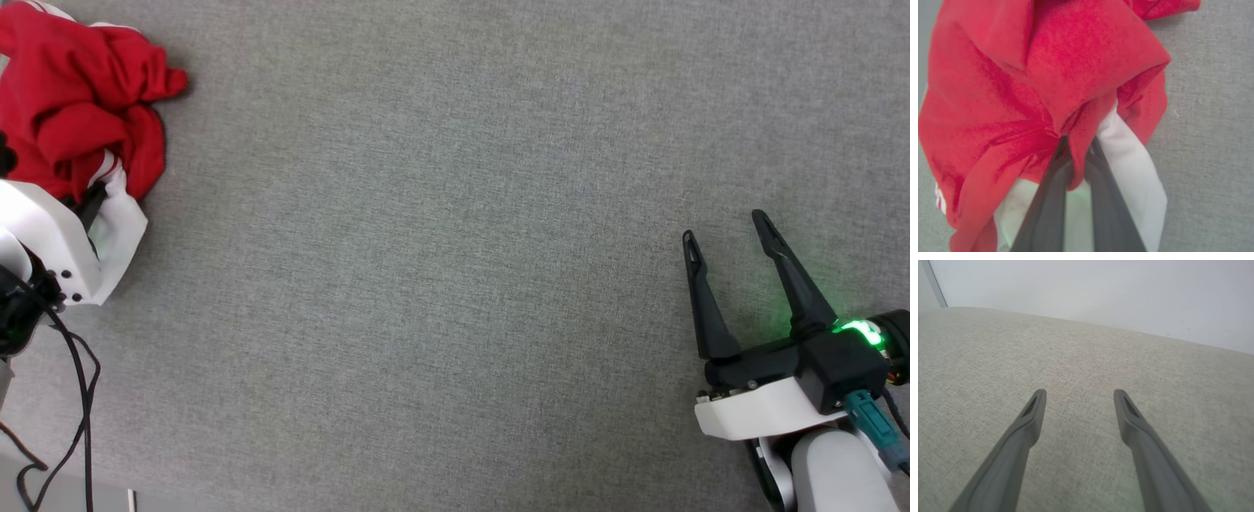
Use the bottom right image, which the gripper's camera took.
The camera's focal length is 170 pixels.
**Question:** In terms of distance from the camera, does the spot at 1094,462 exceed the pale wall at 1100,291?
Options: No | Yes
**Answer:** No

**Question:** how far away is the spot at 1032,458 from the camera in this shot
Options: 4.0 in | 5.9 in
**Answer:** 4.0 in

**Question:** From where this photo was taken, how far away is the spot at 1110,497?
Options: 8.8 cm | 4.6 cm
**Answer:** 8.8 cm

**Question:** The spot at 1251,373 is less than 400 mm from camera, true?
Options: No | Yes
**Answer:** Yes

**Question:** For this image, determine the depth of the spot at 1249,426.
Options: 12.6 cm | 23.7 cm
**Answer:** 12.6 cm

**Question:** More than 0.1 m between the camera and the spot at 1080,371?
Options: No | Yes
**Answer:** Yes

